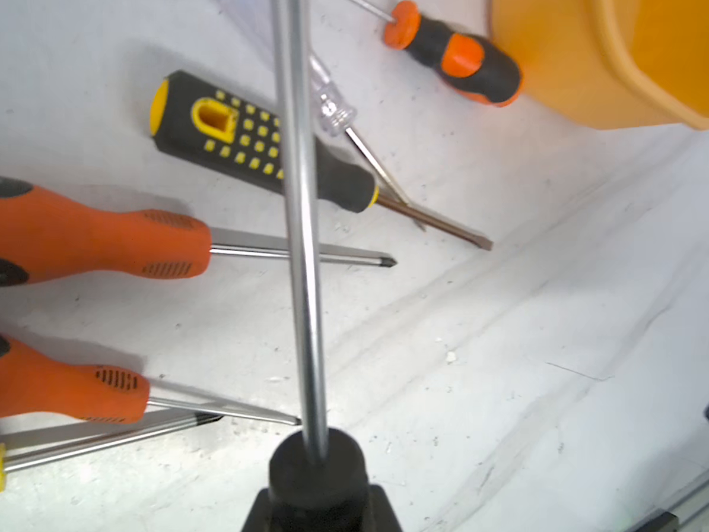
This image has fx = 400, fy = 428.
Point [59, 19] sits 120 mm from the camera.
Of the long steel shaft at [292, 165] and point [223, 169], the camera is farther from point [223, 169].
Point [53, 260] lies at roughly 105 mm from the camera.
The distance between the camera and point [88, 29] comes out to 124 mm.
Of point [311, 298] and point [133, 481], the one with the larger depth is point [133, 481].
